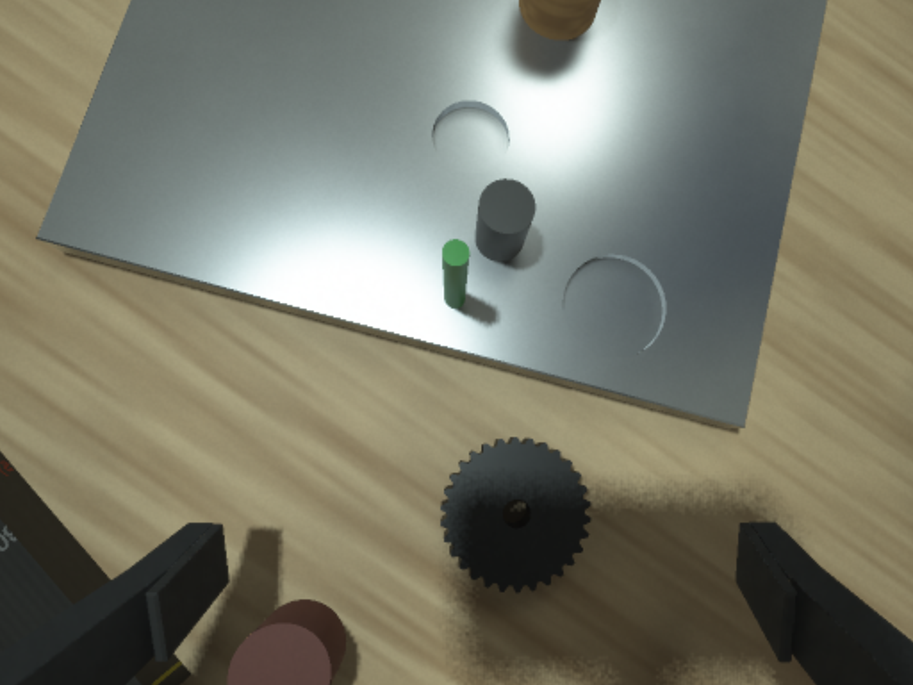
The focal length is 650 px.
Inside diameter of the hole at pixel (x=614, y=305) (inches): 1.0
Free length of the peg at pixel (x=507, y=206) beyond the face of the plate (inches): 0.9
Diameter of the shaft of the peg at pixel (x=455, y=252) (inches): 0.2
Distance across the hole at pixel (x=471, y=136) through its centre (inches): 0.8
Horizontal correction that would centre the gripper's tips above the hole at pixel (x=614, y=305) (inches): 2.6
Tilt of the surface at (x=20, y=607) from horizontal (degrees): 16
